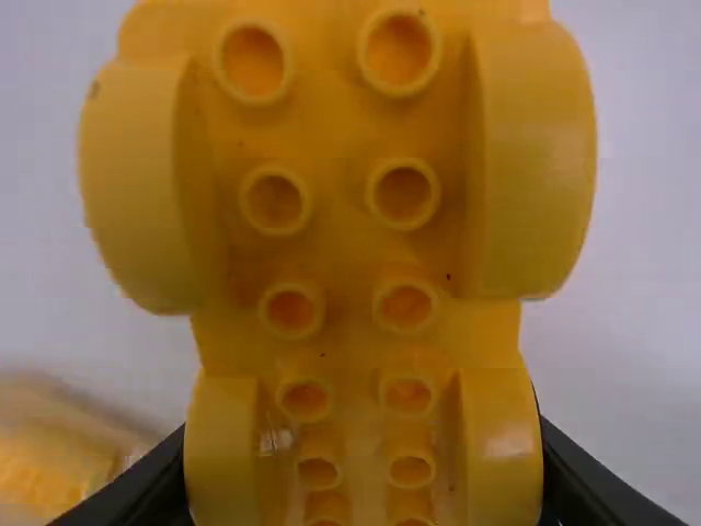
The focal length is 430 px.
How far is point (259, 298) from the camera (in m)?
0.069
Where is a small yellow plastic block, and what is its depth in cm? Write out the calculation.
Pixel: (344, 181)
Edges: (106, 263), (574, 263)
Apparent size = 574 - 106 = 468 px
Physical size ≈ 6.2 cm
Distance from the camera = focal length × physical size / apparent size = 430 × 6.2 / 468 = 5.7 cm
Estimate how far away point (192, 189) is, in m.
0.054
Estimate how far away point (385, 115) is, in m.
0.058
